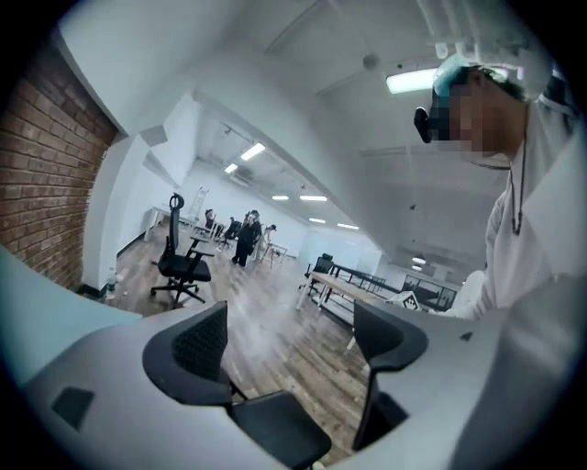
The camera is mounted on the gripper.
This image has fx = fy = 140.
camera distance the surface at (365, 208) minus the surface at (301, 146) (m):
1.53
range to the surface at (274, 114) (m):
1.38
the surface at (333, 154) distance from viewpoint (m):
2.14
